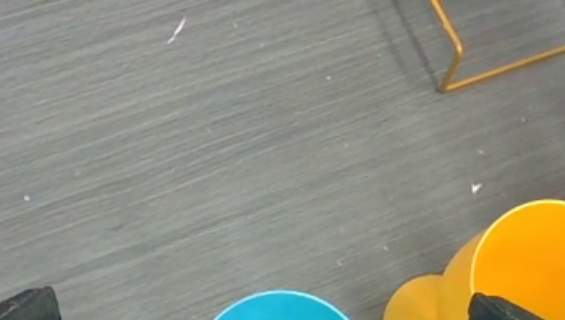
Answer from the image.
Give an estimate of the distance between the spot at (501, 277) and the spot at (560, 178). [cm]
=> 15.9
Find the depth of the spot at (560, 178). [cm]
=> 51.1
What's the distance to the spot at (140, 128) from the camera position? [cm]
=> 48.2
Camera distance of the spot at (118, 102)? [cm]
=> 48.7
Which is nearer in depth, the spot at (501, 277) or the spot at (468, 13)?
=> spot at (501, 277)
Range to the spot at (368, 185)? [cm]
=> 48.9
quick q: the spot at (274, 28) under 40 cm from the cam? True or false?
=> false
